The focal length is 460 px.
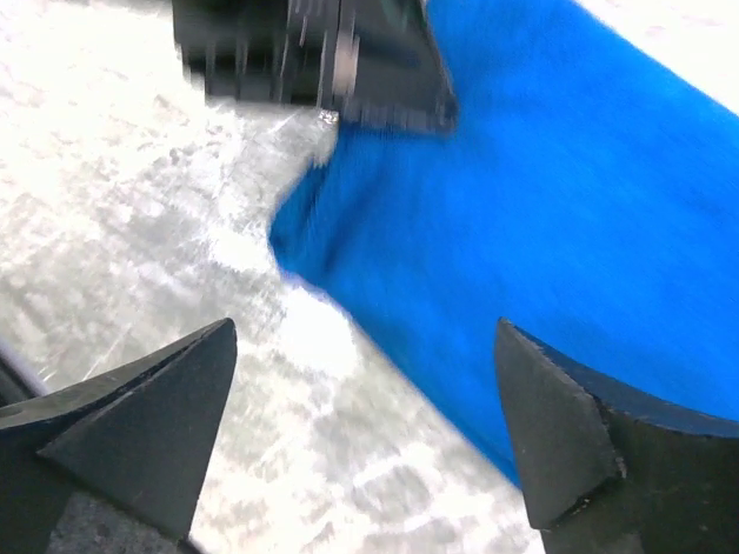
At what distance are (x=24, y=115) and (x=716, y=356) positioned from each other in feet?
1.221

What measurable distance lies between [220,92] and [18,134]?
0.200m

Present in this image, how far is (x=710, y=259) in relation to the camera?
0.186 meters

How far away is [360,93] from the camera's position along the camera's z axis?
150 mm

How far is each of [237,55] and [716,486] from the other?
140 mm

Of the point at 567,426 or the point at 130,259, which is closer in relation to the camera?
the point at 567,426

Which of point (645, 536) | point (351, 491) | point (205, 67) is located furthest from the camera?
point (351, 491)

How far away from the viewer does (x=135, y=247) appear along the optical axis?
0.817 ft

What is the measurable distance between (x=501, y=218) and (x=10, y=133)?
0.281 meters

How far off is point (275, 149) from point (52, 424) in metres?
0.185

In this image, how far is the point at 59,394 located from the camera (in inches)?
3.52

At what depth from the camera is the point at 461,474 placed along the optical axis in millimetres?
209

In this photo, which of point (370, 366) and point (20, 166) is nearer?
point (370, 366)

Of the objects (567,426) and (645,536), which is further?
(567,426)

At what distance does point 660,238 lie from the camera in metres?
0.191

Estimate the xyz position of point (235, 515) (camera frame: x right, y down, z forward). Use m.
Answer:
(-0.067, 0.120, 0.232)

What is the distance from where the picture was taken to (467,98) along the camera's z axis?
20.9 centimetres

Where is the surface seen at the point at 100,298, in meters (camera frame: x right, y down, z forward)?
(-0.146, 0.011, 0.253)

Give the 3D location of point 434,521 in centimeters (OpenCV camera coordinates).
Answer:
(3.0, 11.2, 21.1)

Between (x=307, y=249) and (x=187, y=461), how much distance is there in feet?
0.410

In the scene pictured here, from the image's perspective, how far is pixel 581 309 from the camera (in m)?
0.196

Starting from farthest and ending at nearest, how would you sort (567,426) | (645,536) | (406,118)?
(406,118), (567,426), (645,536)

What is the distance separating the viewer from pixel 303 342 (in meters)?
0.227
